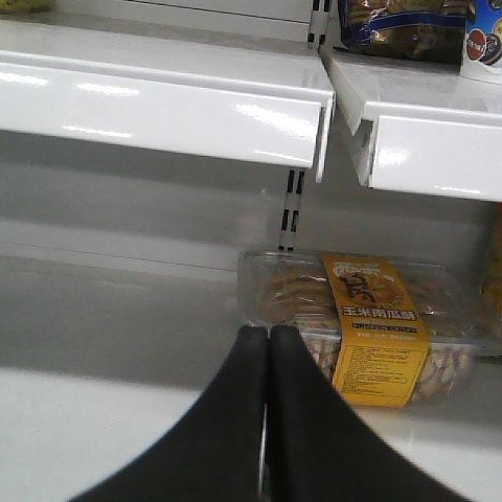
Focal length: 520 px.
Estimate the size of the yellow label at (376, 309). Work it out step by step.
Physical size ≈ 14.9 cm
Edge pixels: (372, 258), (385, 404)
Size in pixels = √((385 − 372)² + (404 − 258)²) = 147 px
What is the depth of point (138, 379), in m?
0.48
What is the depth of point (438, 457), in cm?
43.3
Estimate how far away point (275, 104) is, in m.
0.22
